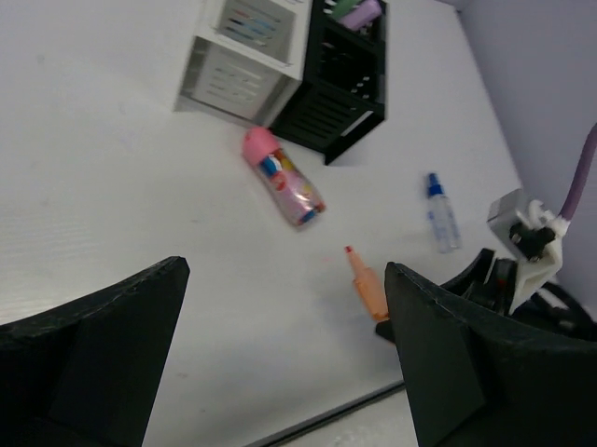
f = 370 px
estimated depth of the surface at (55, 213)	34.5 centimetres
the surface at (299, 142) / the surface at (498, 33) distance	61.9 centimetres
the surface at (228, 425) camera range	36.4 centimetres
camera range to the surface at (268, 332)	41.0 centimetres
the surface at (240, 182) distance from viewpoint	44.6 centimetres
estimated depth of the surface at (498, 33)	79.8 centimetres
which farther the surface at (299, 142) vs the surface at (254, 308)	the surface at (299, 142)
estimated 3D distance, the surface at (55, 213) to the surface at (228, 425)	26.6 centimetres
